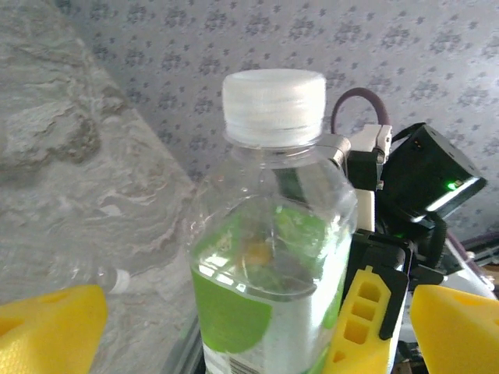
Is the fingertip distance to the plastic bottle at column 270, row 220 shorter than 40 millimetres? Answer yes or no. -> Yes
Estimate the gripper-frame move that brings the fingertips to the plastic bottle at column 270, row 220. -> Right: 4 millimetres / up: 20 millimetres / forward: 15 millimetres
